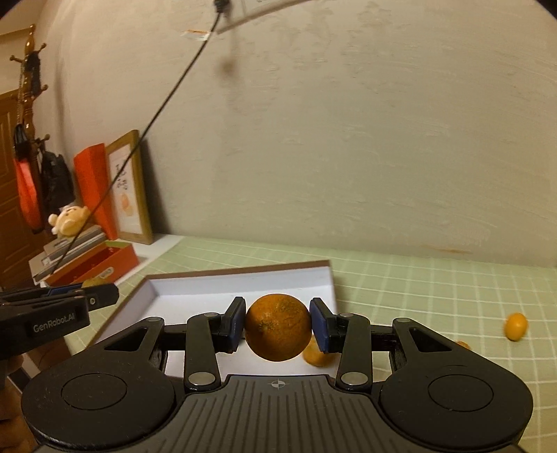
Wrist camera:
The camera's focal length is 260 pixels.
how much deeper in the frame is the spot at (65, 188) than the spot at (242, 373)
Round it. Write numbers in words.
Seventy-three centimetres.

The spot at (446, 254) and the spot at (119, 98): which is further from the camera?
The spot at (119, 98).

Figure out the depth difference between the spot at (180, 146) and the closer spot at (384, 246)
Round it. Write numbers in words.
Fifteen centimetres.

what's the real distance the spot at (65, 188) to the spot at (384, 246)
Round it. Write numbers in words.
One hundred forty-three centimetres.

At what distance from the camera does the spot at (87, 139) appear? Round it. Write numbers in words.
Eighty-eight centimetres.

